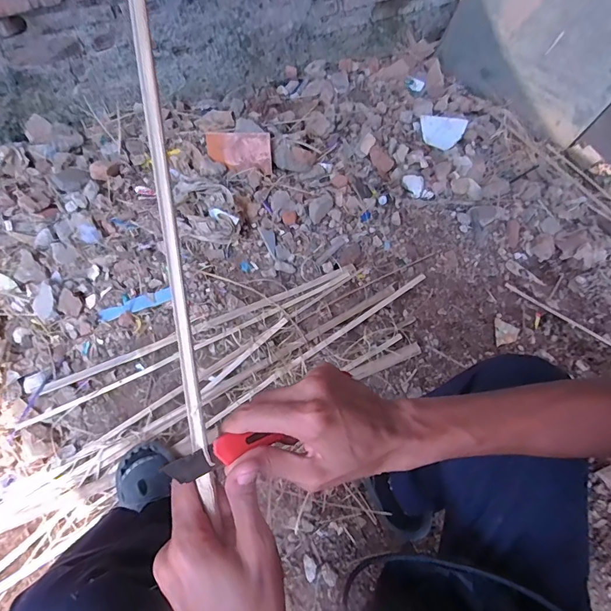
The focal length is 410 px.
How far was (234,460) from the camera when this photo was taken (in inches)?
11.89

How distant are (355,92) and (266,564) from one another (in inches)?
61.44

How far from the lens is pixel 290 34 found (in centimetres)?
141.8

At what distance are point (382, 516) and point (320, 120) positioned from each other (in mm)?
1215

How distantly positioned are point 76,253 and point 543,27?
1555mm

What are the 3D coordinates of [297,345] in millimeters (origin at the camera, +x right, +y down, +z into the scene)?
(-21, 99, 1020)

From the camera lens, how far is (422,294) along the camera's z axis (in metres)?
1.130

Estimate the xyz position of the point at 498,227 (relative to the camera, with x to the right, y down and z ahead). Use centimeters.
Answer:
(56.8, -22.9, 120.7)

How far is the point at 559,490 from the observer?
1.439 ft

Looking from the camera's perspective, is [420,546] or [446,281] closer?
[420,546]

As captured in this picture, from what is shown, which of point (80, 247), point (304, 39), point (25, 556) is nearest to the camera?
point (25, 556)

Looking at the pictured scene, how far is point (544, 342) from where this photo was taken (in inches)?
41.62

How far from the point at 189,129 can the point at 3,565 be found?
126.3 cm

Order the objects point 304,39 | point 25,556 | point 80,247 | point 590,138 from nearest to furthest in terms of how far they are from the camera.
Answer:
1. point 25,556
2. point 80,247
3. point 590,138
4. point 304,39

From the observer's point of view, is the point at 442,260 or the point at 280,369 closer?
the point at 280,369

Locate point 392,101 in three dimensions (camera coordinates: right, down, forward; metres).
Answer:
(0.311, -0.735, 1.479)

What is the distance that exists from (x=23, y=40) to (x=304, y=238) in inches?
38.30

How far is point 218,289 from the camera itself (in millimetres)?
1132

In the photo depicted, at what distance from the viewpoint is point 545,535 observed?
0.438 meters

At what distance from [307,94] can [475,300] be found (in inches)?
37.72

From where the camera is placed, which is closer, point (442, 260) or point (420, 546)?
point (420, 546)

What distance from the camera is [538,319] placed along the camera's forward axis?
108.9cm

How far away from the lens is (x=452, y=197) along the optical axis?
4.262 ft
